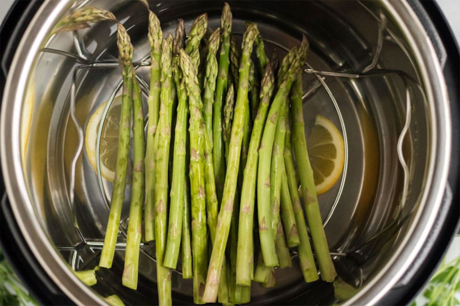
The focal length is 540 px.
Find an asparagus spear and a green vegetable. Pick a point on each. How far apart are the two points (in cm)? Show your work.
Asparagus spear: pixel (177, 166), depth ~ 31.1 cm
Green vegetable: pixel (122, 147), depth ~ 33.4 cm
Offset across the image ~ 3.7 cm
Depth offset = 33.4 - 31.1 = 2.3 cm
Total distance = sqrt(offset across the image**2 + depth offset**2) = sqrt(3.7**2 + 2.3**2) = 4.4 cm
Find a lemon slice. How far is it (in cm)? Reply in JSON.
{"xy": [105, 138], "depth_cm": 36.4}
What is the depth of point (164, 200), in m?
0.312
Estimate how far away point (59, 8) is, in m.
0.282
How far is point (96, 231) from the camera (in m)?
0.355
